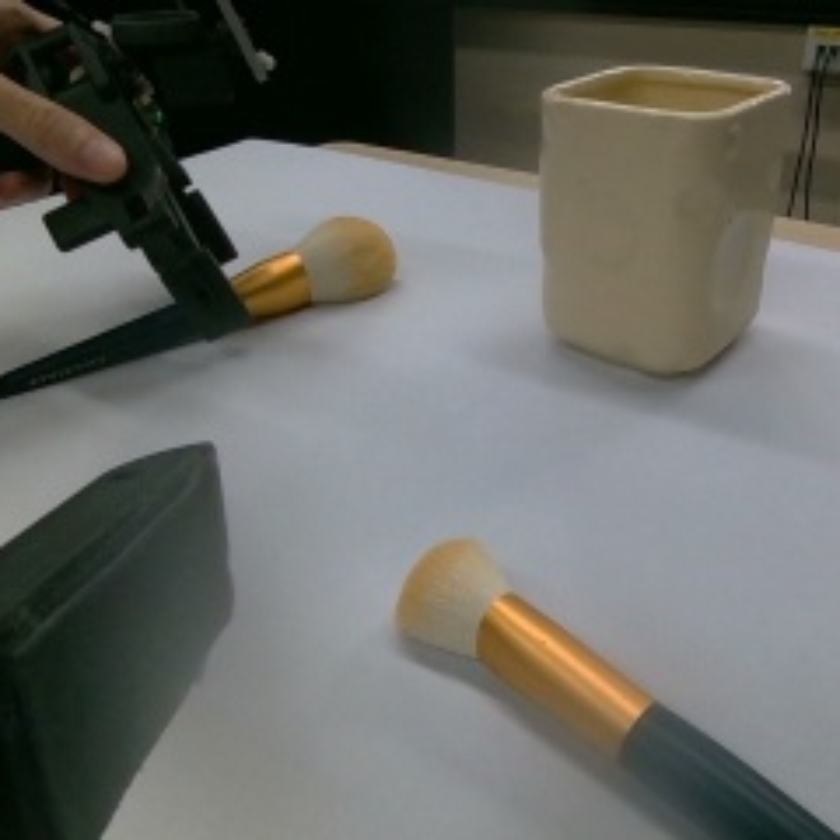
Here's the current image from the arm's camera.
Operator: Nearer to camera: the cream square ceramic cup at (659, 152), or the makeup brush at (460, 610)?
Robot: The makeup brush.
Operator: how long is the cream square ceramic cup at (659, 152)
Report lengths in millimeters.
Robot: About 134 mm.
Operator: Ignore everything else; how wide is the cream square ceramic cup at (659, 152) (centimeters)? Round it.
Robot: About 10 cm.
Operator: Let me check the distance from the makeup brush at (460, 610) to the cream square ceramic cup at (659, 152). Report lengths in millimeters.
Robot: About 173 mm.
